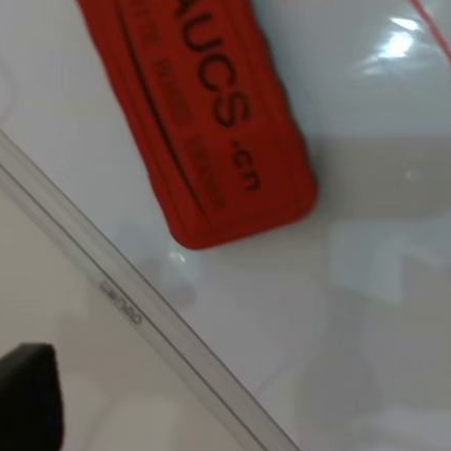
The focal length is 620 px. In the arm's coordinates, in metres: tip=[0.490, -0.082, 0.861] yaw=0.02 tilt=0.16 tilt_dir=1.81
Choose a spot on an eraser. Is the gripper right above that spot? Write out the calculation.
Eraser: at (196, 99)
Where the gripper would land: (299, 223)
Error right in the picture ~ -0.037 m
Error up in the picture ~ 0.045 m
Picture right, in the arm's axes = (cos(yaw), sin(yaw)) = (cos(0.02), sin(0.02)) = (1.000, 0.020)
Picture up, in the arm's axes = (-sin(yaw), cos(yaw)) = (-0.020, 1.000)
Move = error right * picture right + error up * picture up = -0.037 * (1.000, 0.020) + 0.045 * (-0.020, 1.000) = (-0.038, 0.044) m
Target = tip + move = (0.490, -0.082) + (-0.038, 0.044) = (0.452, -0.038) m
Length of the move = sqrt((-0.038)**2 + 0.044**2) = 0.058 m
Lined up (within 0.02 m)? 0.058 >= 0.02, so no
